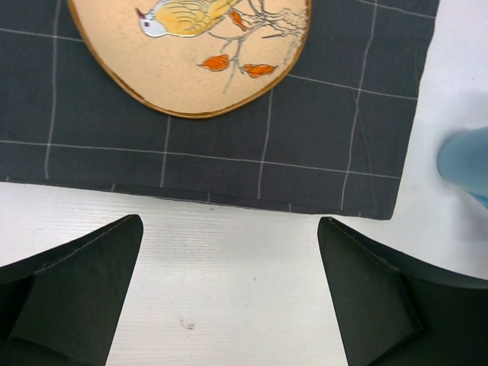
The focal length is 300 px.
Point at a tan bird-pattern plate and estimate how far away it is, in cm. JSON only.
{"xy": [194, 59], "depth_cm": 26.5}
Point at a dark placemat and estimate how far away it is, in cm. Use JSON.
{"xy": [317, 146], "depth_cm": 31.2}
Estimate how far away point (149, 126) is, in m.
0.270
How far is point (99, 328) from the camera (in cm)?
10.5
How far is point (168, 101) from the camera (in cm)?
25.6
